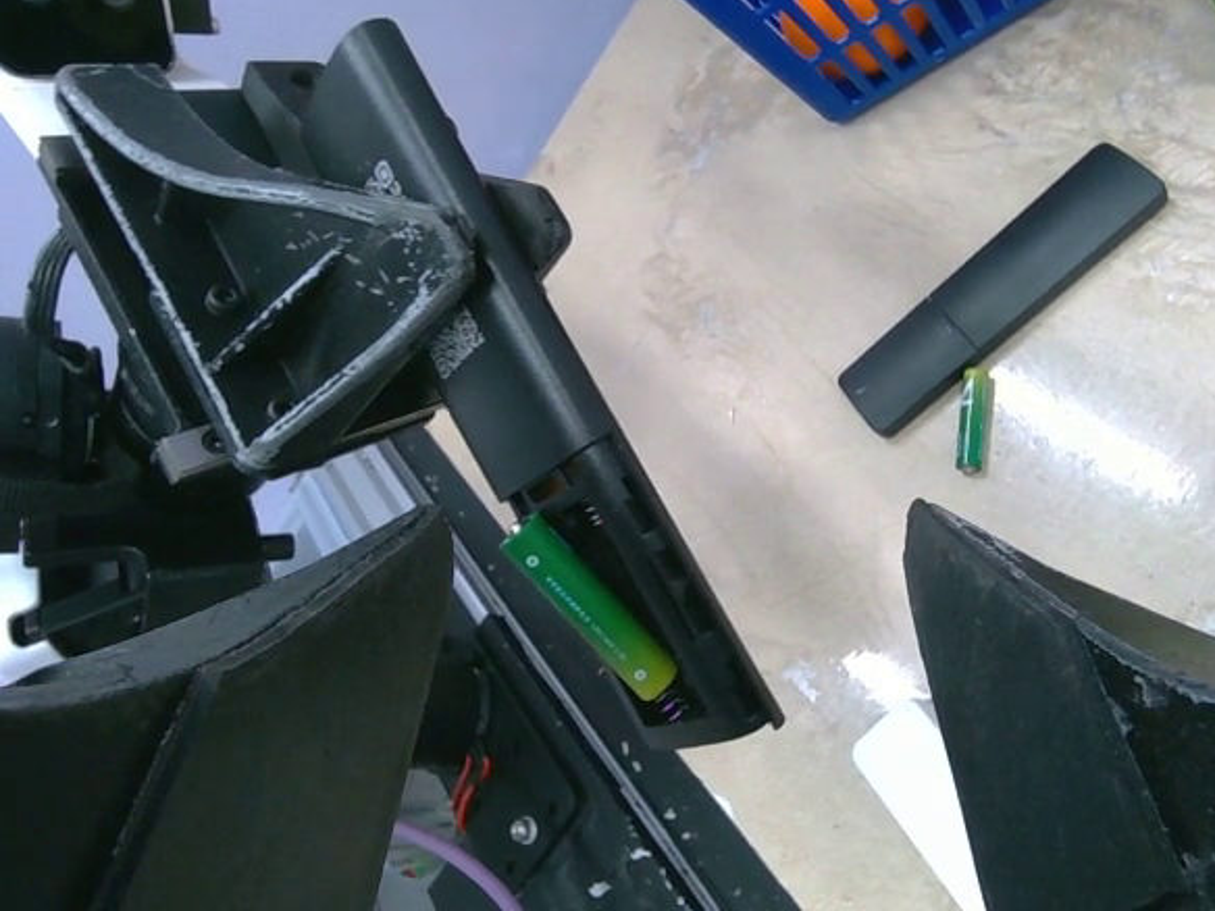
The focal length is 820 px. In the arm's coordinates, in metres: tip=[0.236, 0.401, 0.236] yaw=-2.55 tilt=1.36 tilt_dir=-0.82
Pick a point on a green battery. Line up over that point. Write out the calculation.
Green battery: pixel (631, 652)
Going straight down, the gripper lands at: (674, 522)
Offset right in the image ≈ -0.016 m
Offset up in the image ≈ -0.020 m
Image right, in the arm's axes = (cos(yaw), sin(yaw)) = (cos(-2.55), sin(-2.55)) = (-0.830, -0.558)
Image up, in the arm's axes = (-sin(yaw), cos(yaw)) = (0.558, -0.830)
Move = offset right × image right + offset up × image up = -0.016 × (-0.830, -0.558) + (-0.020) × (0.558, -0.830) = (0.002, 0.026) m
New position = tip + move = (0.236, 0.401) + (0.002, 0.026) = (0.238, 0.427) m
Distance to move = √(0.002² + 0.026²) = 0.026 m
Already lined up (within 0.02 m)? 0.026 ≥ 0.02, so no
